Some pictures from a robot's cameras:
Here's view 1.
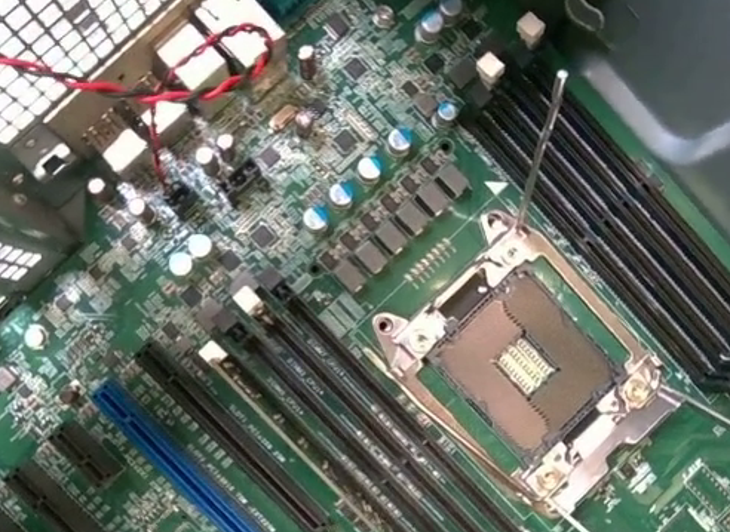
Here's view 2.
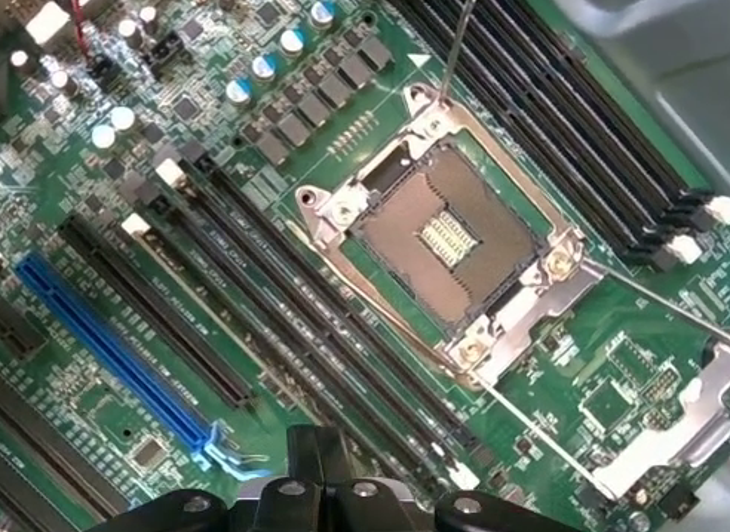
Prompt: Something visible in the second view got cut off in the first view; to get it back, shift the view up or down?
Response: down

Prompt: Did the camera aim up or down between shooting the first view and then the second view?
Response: down

